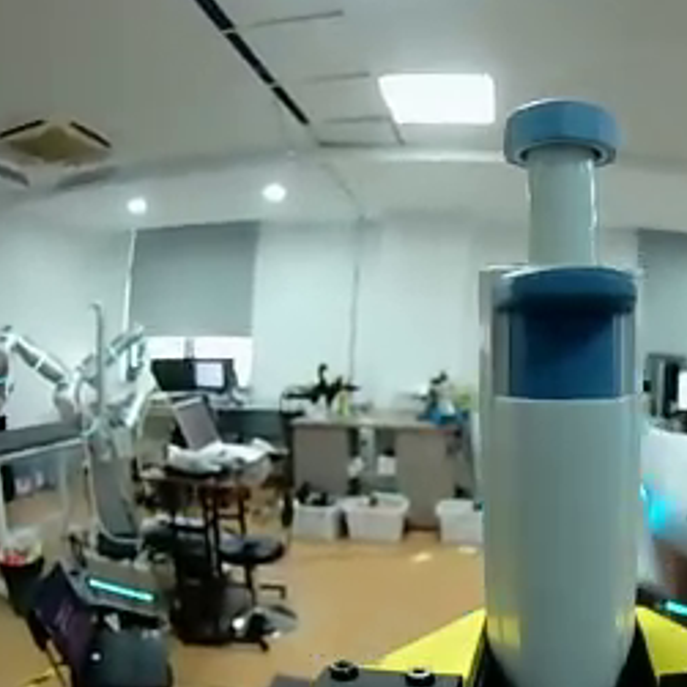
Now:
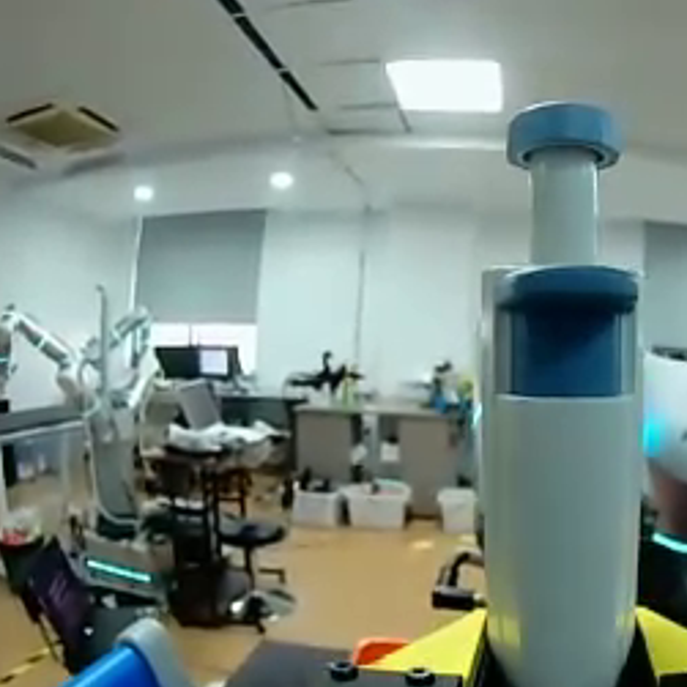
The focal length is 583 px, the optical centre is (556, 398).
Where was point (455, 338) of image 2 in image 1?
[450, 350]
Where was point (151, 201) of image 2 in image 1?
[144, 214]
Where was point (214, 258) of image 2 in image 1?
[208, 270]
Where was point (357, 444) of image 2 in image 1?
[354, 457]
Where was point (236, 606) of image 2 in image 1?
[238, 623]
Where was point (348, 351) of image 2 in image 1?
[344, 364]
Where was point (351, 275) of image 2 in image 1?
[345, 287]
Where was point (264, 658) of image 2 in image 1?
[275, 686]
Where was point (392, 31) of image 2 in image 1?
[384, 45]
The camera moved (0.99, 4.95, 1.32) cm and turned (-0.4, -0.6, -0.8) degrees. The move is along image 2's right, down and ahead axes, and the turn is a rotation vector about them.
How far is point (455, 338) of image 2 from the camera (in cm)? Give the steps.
Match in image 1: (450, 350)
Lens distortion: small
With the camera's turn undone = (450, 350) rotated by (0.4, 0.6, 0.8) degrees = (457, 345)
Parallax in y = 345 - 338 = 7 px, too small to triangulate
Depth ≈ 520.9 cm
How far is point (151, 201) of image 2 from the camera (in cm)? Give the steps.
Match in image 1: (144, 214)
Lens distortion: too large to triangulate
Depth ≈ 426.9 cm
